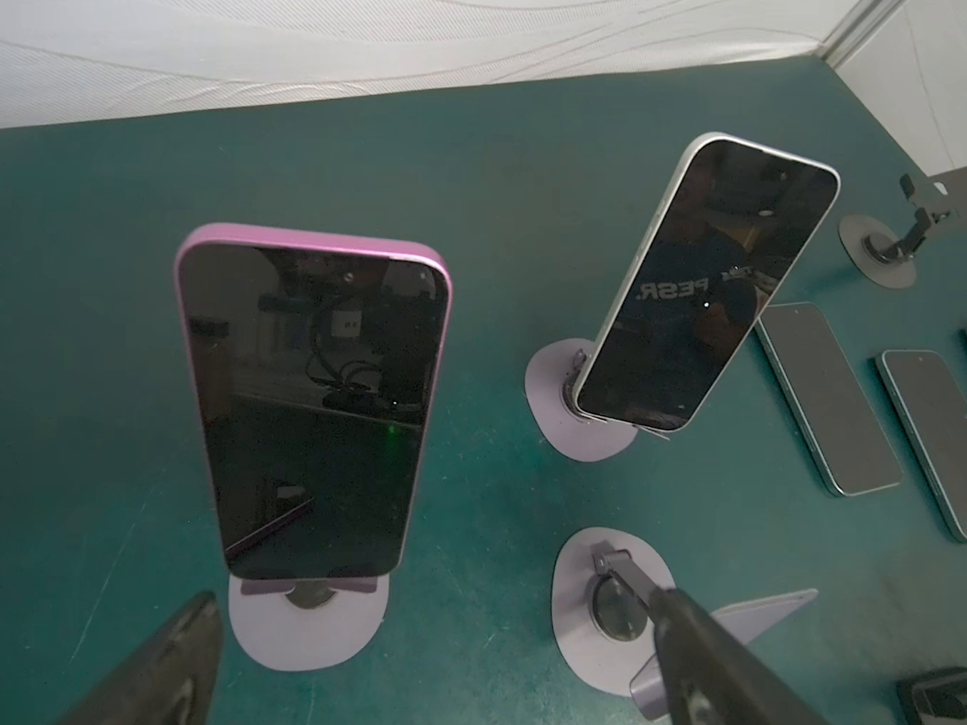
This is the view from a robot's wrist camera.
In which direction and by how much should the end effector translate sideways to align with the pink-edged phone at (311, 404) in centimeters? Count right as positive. -4
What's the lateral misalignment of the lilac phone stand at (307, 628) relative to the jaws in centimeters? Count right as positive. -7
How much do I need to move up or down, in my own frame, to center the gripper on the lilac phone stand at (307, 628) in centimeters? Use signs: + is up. -14
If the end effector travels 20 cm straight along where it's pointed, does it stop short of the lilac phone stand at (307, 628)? no
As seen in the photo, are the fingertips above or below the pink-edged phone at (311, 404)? below
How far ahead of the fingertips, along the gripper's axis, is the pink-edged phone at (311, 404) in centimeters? 6
